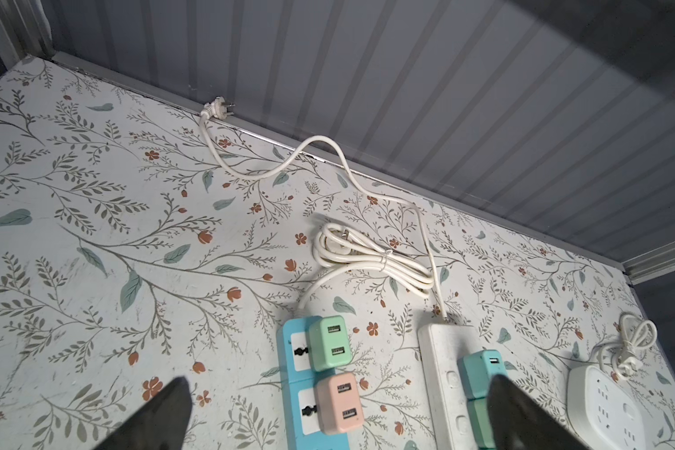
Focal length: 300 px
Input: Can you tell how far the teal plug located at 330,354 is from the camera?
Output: Estimated at 26.7 cm.
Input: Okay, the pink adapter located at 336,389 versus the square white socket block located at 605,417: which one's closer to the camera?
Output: It's the pink adapter.
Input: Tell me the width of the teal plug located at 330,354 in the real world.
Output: That'd be about 3.9 cm.
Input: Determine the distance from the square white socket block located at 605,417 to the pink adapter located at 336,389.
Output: 40.6 cm or so.
